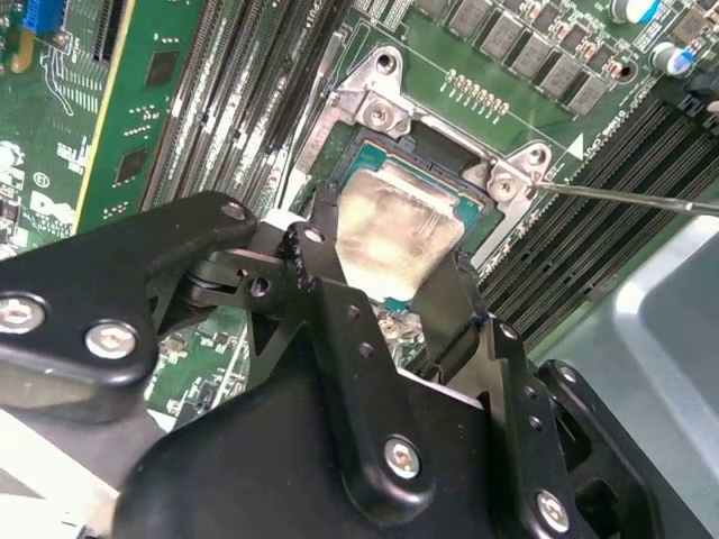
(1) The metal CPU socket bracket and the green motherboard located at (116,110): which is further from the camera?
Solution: metal CPU socket bracket
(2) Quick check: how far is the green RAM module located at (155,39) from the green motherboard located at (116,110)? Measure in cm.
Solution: 1.9
